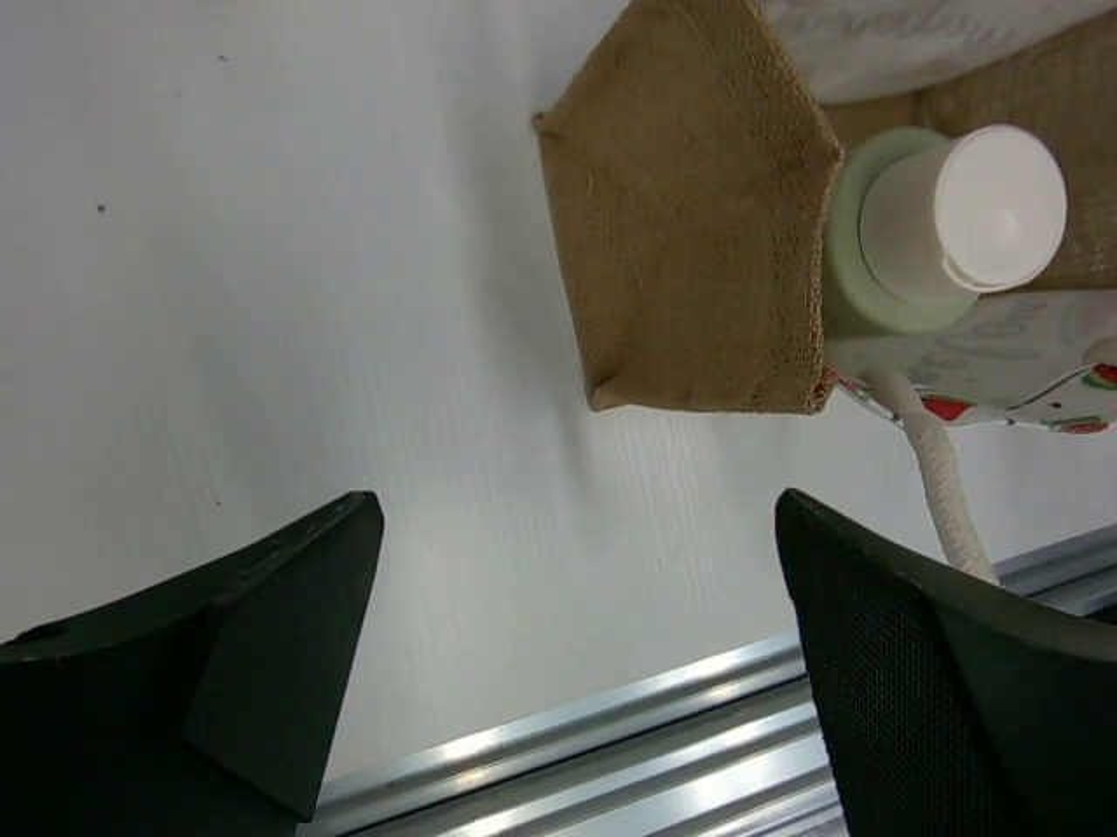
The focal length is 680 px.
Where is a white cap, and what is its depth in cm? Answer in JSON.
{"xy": [964, 217], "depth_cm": 19.2}
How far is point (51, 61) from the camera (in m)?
0.262
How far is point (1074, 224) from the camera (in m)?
0.278
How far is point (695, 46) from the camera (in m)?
0.190
